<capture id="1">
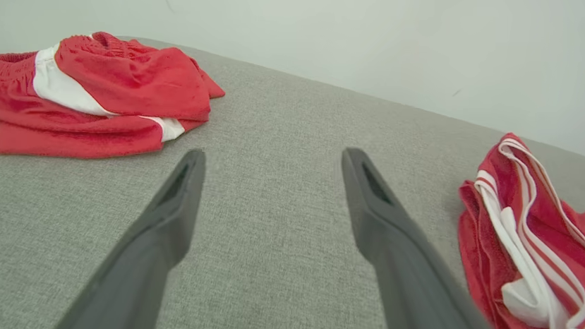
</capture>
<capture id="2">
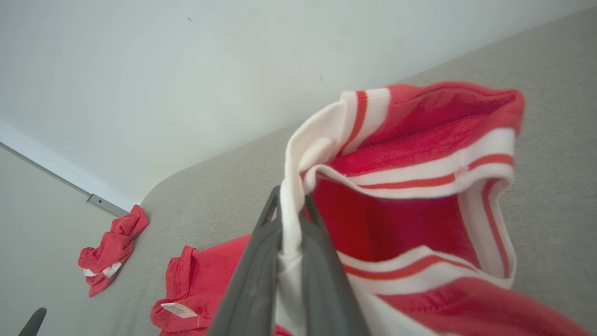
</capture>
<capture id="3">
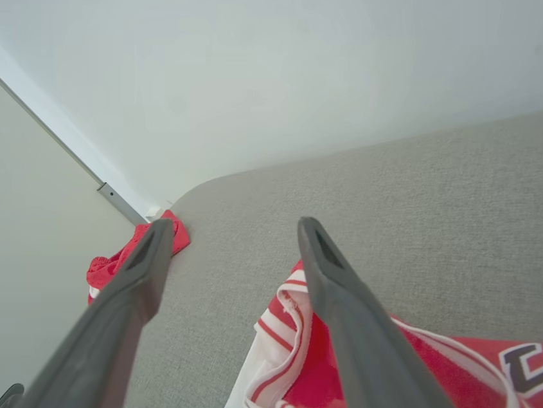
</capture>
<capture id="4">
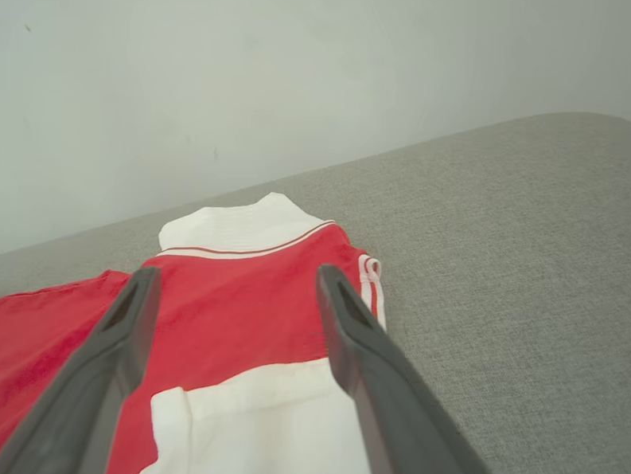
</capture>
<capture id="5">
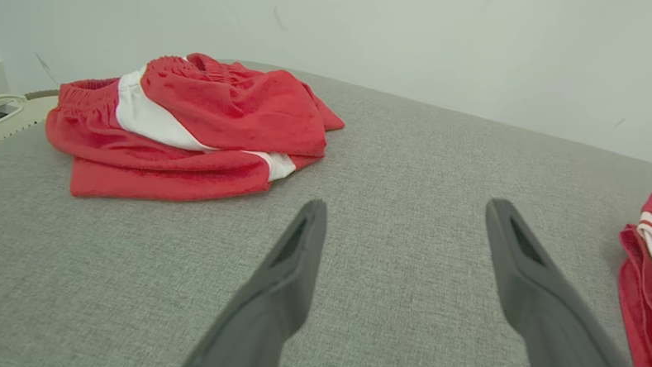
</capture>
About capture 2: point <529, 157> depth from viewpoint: 0.18 meters
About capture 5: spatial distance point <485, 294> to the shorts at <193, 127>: 0.20 meters
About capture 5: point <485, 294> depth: 0.21 meters
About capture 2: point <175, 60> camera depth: 0.52 meters
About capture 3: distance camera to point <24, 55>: 0.83 meters
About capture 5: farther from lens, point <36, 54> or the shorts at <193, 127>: point <36, 54>
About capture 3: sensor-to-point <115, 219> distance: 1.07 meters
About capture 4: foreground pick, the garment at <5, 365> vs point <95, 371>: point <95, 371>
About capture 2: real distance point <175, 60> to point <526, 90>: 0.62 meters
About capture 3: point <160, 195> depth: 1.03 meters
